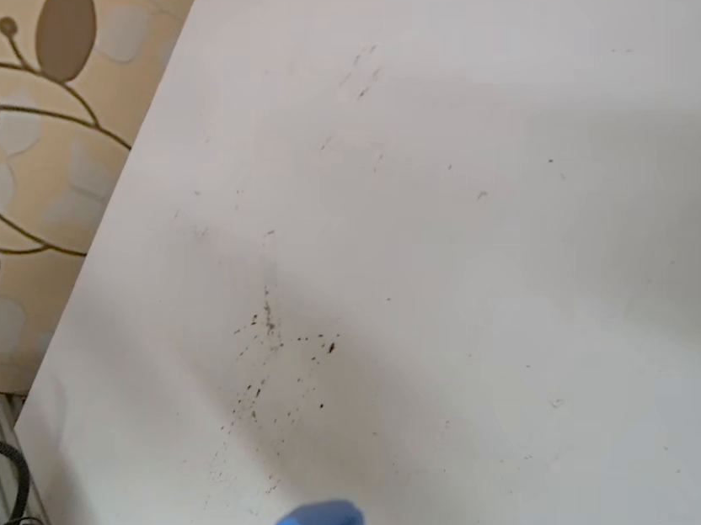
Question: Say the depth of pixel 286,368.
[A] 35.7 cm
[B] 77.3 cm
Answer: [A] 35.7 cm

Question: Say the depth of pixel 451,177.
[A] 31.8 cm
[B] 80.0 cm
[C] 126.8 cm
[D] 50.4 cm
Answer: [A] 31.8 cm

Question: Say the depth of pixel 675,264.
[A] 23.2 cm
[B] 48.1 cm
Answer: [A] 23.2 cm

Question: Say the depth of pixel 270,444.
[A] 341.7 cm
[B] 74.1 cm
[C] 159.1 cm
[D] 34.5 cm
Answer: [D] 34.5 cm

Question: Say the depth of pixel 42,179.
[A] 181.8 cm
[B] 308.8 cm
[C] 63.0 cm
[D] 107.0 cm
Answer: [C] 63.0 cm

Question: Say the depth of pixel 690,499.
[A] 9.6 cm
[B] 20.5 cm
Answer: [B] 20.5 cm

